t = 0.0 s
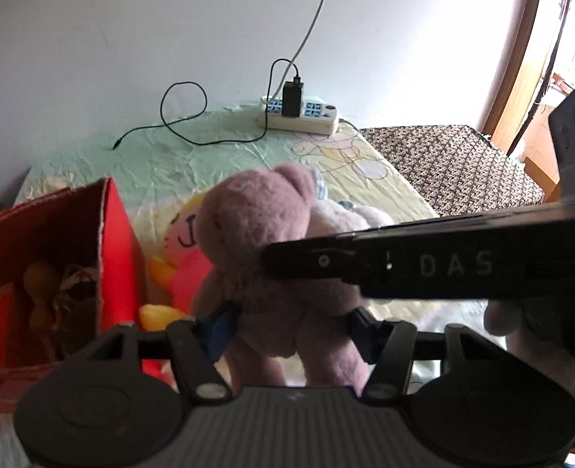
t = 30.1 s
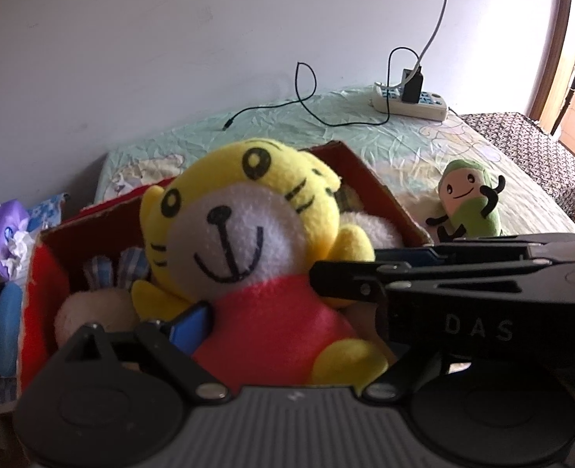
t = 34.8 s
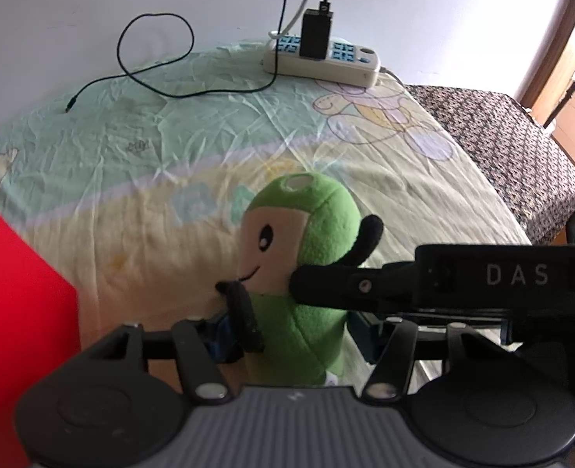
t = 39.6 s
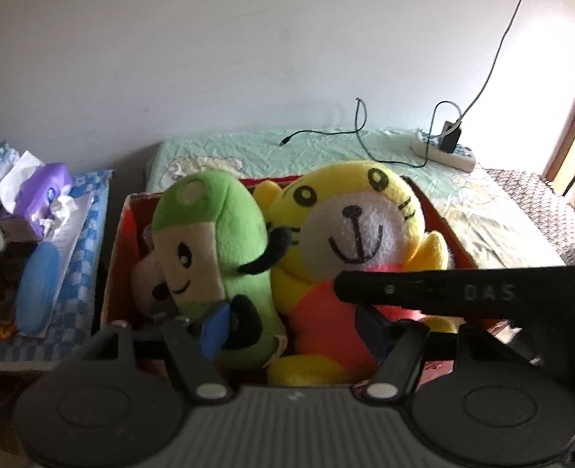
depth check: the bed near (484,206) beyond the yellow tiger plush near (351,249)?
Yes
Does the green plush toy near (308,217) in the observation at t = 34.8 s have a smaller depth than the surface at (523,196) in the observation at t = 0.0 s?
Yes
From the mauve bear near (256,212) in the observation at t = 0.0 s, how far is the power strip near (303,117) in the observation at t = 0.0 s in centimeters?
45.7 cm
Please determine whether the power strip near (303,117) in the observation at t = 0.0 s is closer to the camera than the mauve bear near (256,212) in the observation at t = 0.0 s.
No
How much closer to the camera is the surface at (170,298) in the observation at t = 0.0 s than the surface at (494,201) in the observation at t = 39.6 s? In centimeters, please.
20.8 cm
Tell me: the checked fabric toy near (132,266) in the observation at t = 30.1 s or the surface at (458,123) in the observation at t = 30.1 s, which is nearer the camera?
The checked fabric toy near (132,266) in the observation at t = 30.1 s
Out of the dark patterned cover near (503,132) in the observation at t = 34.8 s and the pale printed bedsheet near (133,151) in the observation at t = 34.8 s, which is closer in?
The pale printed bedsheet
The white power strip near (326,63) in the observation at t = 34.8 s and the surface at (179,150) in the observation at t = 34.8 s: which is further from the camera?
The white power strip near (326,63) in the observation at t = 34.8 s
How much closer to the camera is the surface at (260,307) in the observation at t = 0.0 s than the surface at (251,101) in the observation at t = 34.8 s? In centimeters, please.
19.5 cm
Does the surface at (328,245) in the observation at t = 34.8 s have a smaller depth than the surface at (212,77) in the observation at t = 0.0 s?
Yes
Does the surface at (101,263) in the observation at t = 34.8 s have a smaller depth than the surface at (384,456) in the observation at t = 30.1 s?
No
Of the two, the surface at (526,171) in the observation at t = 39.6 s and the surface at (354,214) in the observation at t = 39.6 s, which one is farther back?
The surface at (526,171) in the observation at t = 39.6 s
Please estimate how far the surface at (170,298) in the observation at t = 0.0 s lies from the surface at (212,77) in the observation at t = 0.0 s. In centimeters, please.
50.1 cm
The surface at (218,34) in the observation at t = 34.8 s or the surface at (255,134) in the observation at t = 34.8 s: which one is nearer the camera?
The surface at (255,134) in the observation at t = 34.8 s
